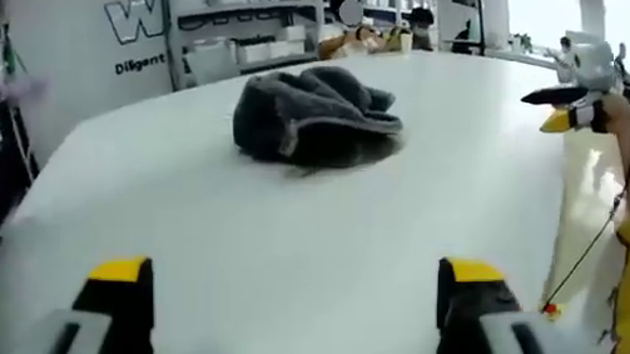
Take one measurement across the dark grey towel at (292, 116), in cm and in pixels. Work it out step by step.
Actual span ~ 22.9 cm
Edge pixels: (234, 116), (395, 116)
Span in the image = 395 - 234 = 161 px
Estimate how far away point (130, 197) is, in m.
0.279
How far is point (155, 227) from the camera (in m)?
0.226
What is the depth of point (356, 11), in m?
1.828
